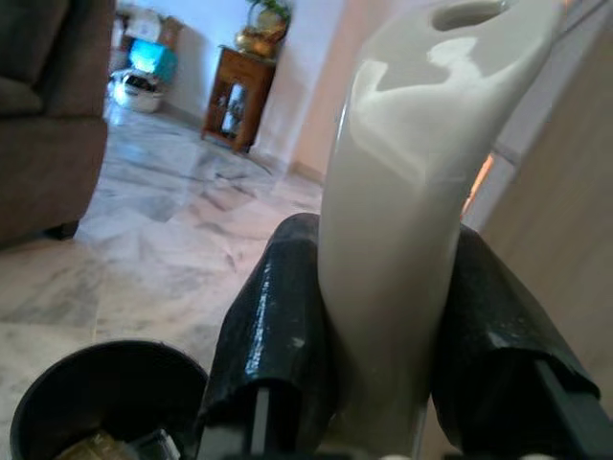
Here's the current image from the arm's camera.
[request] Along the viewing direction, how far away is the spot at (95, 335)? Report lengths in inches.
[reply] Roughly 40.8 inches.
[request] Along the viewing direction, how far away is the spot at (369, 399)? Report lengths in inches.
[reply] Roughly 2.5 inches.
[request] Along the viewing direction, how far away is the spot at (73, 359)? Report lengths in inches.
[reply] Roughly 25.2 inches.
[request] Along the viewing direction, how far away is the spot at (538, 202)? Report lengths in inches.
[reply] Roughly 34.6 inches.
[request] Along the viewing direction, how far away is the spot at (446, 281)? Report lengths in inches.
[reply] Roughly 2.3 inches.
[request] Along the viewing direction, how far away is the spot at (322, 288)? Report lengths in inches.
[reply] Roughly 2.4 inches.
